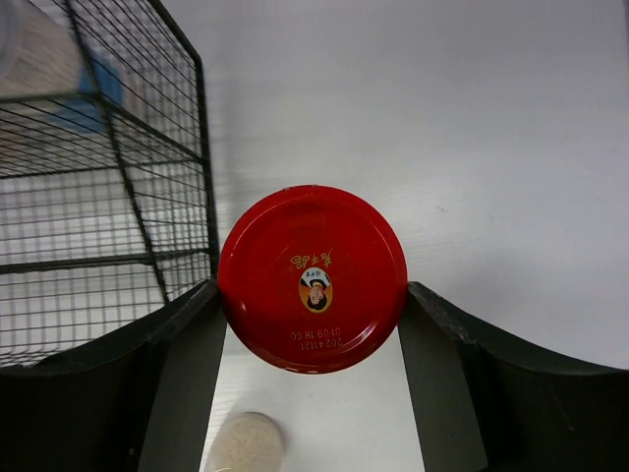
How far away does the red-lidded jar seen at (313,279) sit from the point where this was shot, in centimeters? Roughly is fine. 13
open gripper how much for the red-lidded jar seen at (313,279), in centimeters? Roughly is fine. 6
